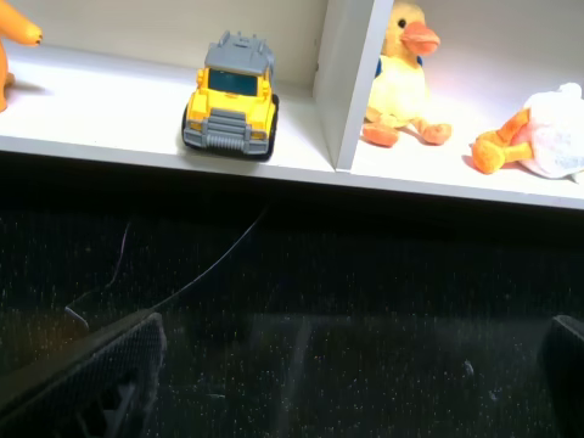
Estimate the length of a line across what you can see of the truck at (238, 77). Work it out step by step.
True span: about 8.4 cm
Endpoints: (224, 153), (246, 37)
Apparent span = sqrt((246 - 224)^2 + (153 - 37)^2) = 118 px
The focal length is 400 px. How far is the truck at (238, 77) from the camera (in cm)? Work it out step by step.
Distance = focal length * true span / apparent span = 400 * 8.4 / 118 = 28.5 cm
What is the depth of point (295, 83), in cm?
45.6
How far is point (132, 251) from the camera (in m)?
0.31
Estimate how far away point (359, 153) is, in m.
0.33
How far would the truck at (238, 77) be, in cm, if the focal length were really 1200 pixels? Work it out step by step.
Distance = focal length * true span / apparent span = 1200 * 8.4 / 118 = 85.4 cm
